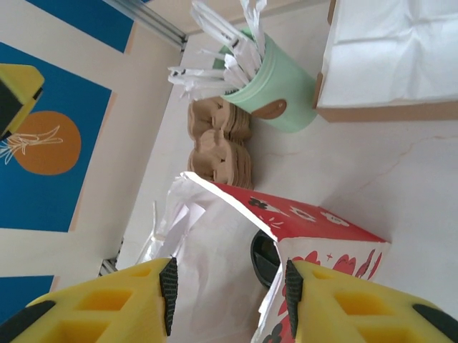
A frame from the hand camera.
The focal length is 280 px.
Q: For alignment with the cardboard box at [441, 108], what lateral step should the arm take? (Unit: cm) Answer in JSON. Use signs: + is right.
A: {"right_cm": 24}
Q: To get my fingers lined up with the paper bag at [212, 221], which way and how far do I move sideways? (Unit: cm) Answer in JSON. Count right as positive.
A: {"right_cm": -2}
Q: How far is it, along the gripper's heading, from the fingertips to the cardboard box at [441, 108]? (Unit: cm) Answer in JSON.
A: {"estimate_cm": 25}
